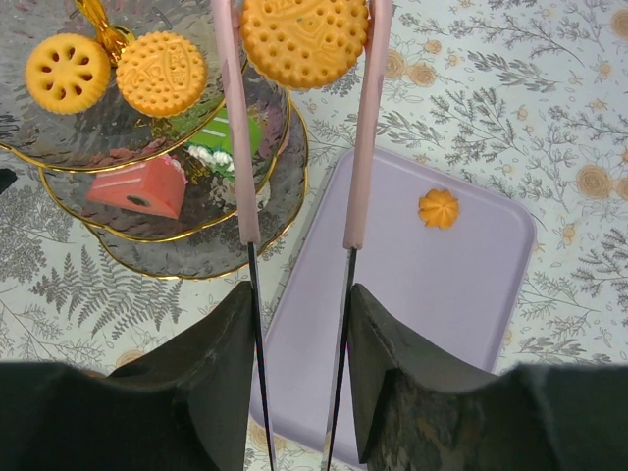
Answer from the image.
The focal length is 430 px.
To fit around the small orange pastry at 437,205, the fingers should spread 3.9 cm.
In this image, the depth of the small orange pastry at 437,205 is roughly 44.1 cm.
